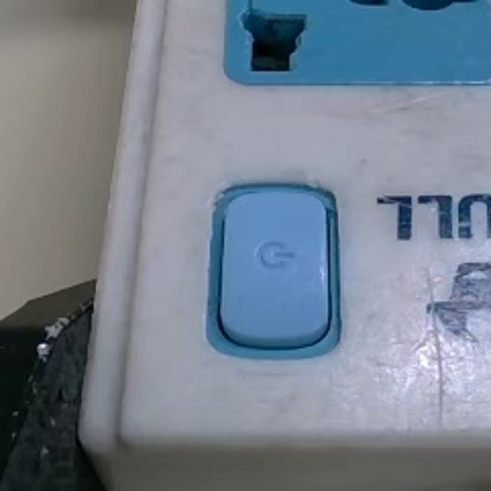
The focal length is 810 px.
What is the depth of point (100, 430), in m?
0.072
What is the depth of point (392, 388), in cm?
7.4
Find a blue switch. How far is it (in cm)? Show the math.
Position in the image: (276, 269)
Edges: (212, 269), (337, 269)
Span in pixels = 337 - 212 = 125 px
Real span ≈ 1.2 cm
Distance from the camera = focal length × real span / span in pixels = 810 × 1.2 / 125 = 7.8 cm
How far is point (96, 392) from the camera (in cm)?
7.4
